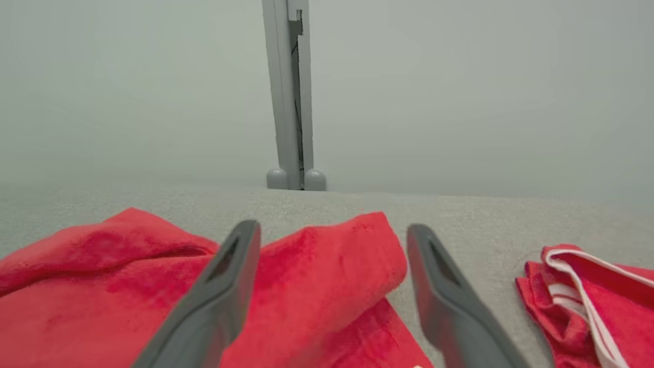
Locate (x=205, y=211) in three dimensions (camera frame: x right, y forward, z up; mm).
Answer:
(-114, 353, -26)

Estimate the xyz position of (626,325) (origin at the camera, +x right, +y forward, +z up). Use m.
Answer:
(0.171, 0.200, -0.080)

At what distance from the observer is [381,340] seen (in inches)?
8.29

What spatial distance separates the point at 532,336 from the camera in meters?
0.215

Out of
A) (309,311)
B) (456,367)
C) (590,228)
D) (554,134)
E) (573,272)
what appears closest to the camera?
(456,367)

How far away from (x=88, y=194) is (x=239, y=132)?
0.293 meters

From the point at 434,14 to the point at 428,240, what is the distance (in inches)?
20.28

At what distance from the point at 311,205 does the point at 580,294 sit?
232 millimetres

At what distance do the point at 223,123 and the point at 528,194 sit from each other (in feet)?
1.768

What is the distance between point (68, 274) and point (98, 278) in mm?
14

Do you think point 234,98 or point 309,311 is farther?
point 234,98

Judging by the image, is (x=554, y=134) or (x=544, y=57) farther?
(x=554, y=134)

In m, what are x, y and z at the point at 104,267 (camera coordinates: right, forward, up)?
(-0.115, 0.192, -0.043)

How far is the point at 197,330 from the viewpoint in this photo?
7.0 centimetres

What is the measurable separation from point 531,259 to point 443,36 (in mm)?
374

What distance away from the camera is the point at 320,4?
1.787 ft

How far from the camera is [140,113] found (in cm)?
66.1

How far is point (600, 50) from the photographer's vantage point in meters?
0.515

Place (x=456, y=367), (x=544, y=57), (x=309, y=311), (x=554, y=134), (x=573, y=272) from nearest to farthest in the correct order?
(x=456, y=367)
(x=309, y=311)
(x=573, y=272)
(x=544, y=57)
(x=554, y=134)

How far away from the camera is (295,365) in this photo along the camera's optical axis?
15.4cm

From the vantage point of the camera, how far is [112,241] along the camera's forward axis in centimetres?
19.3

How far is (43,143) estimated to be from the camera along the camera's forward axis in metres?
0.718
